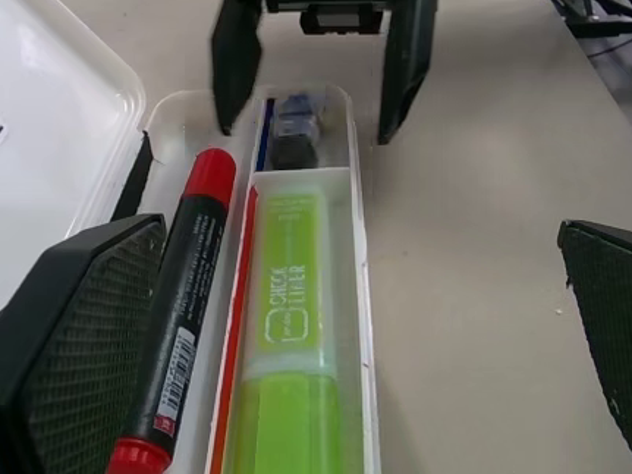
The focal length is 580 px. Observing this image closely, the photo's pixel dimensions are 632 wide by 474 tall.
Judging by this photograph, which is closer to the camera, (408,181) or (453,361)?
(453,361)

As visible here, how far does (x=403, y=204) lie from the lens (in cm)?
21.3

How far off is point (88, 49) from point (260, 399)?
164 millimetres

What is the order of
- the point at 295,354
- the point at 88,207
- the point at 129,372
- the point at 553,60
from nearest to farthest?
the point at 129,372, the point at 295,354, the point at 88,207, the point at 553,60

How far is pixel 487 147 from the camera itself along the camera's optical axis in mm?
231

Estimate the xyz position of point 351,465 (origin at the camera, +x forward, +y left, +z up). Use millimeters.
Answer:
(148, -9, -57)

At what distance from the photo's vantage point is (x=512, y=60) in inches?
10.87

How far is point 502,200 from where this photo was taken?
21.1 centimetres

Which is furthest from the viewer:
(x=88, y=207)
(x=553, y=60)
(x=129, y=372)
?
(x=553, y=60)

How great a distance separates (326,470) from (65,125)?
0.496 feet

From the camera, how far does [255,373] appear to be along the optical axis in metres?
0.162

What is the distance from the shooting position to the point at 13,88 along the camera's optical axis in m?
0.196

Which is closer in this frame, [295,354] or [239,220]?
[295,354]

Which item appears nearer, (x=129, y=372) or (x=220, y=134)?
(x=129, y=372)

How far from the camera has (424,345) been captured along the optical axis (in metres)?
0.172

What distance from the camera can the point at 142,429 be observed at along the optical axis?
14.4 centimetres

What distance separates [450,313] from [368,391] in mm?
39

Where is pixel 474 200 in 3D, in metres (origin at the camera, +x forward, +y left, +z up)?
(0.212, -0.058, 0.014)

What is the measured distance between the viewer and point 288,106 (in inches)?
9.56

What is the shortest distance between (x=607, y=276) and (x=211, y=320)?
0.129 m

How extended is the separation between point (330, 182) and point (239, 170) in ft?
0.133

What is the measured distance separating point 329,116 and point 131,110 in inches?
3.30

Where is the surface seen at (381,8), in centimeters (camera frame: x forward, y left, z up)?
(22.9, -2.7, 9.3)
